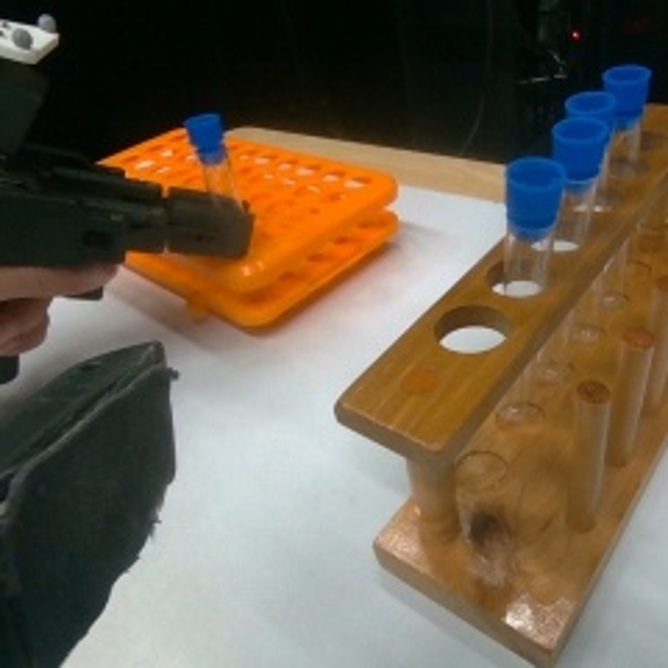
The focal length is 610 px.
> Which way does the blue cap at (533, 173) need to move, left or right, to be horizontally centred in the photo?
Left.
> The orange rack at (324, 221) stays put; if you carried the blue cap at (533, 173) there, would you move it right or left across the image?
Left.
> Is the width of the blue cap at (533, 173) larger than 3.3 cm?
No.
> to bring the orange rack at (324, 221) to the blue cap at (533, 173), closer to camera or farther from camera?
Closer.
